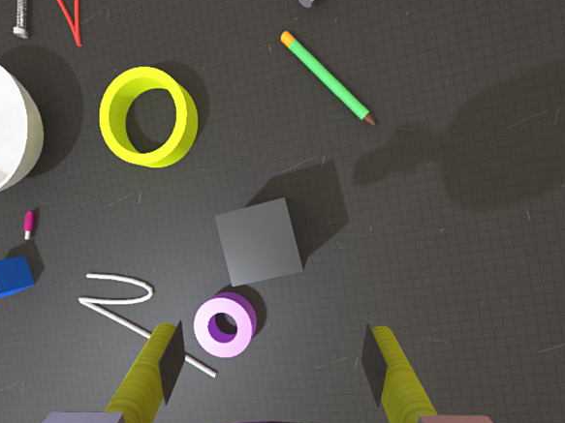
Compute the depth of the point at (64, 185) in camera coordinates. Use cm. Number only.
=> 31.6
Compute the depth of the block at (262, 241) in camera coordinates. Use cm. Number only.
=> 21.8
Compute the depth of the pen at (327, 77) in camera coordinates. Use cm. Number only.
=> 25.9
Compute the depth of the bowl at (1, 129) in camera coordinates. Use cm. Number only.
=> 32.4
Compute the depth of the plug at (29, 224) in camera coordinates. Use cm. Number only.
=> 31.6
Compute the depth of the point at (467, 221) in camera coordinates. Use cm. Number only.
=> 25.0
